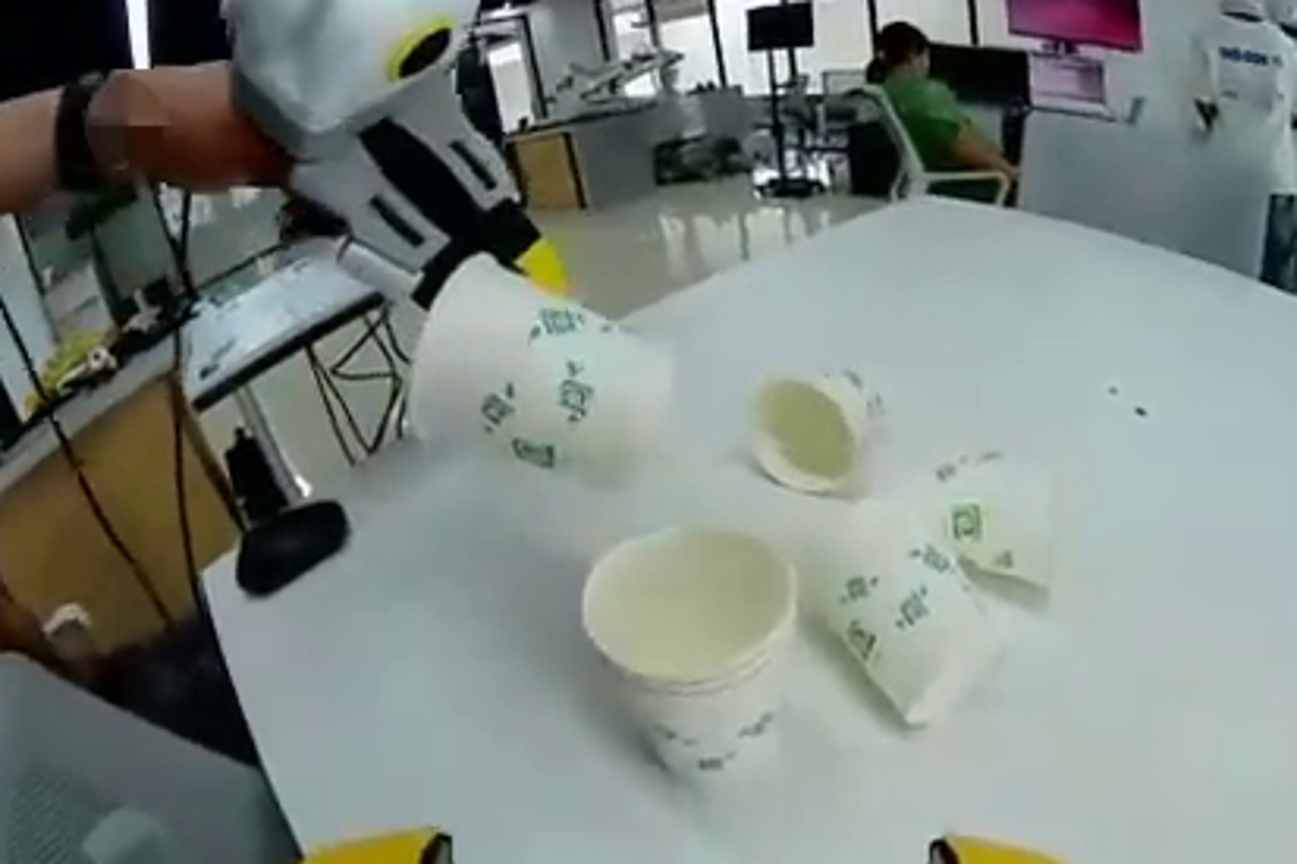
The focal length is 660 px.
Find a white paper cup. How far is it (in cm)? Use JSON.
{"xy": [893, 595], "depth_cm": 26.1}
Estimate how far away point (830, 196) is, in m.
3.804
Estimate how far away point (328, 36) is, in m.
0.138
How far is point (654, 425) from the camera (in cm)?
21.4
